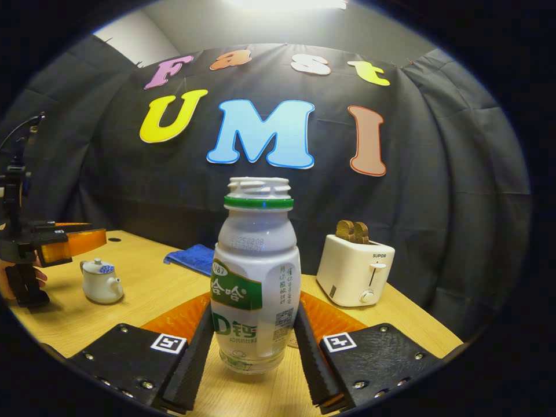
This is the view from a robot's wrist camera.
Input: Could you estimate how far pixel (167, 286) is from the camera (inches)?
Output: 12.9 in.
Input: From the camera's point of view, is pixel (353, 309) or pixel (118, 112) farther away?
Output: Pixel (118, 112).
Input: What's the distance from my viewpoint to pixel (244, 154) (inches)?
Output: 22.6 in.
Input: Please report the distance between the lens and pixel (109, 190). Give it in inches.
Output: 22.6 in.
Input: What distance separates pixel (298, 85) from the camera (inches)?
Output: 23.3 in.
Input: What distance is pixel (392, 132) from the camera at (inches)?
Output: 22.2 in.
